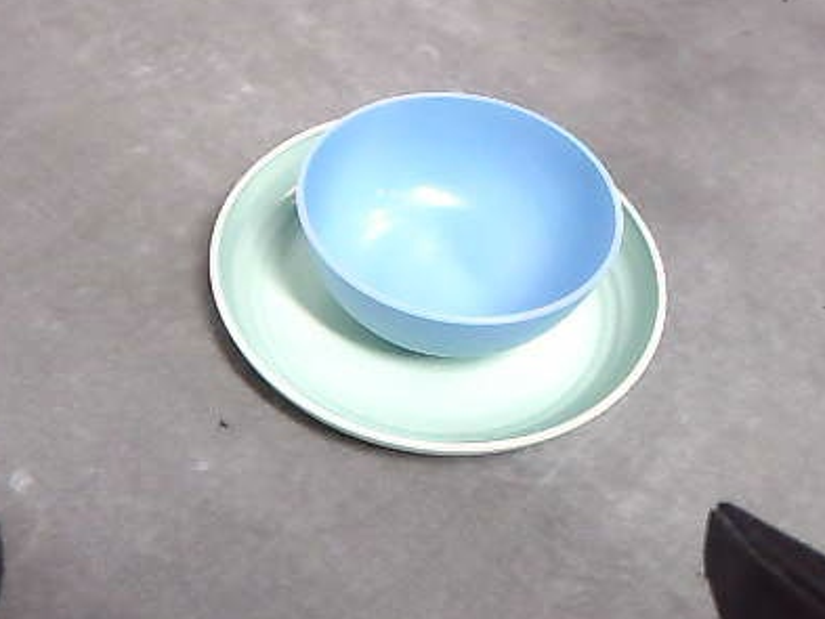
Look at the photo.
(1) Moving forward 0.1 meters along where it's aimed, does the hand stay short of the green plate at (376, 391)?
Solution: Yes
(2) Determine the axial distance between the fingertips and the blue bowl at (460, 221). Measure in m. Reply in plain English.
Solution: The approach-axis offset between the TCP and the blue bowl at (460, 221) is 0.342 meters.
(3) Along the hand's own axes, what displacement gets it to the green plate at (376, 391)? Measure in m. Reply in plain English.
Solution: The hand-frame displacement from the fingertips to the green plate at (376, 391) is 0.007 meters to the right, 0.101 meters down and 0.256 meters forward.
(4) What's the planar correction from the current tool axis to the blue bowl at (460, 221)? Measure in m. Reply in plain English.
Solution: In the gripper's frame, pointing the fingers straight at the blue bowl at (460, 221) calls for a shift of 0.049 meters to the right and 0.051 meters down.
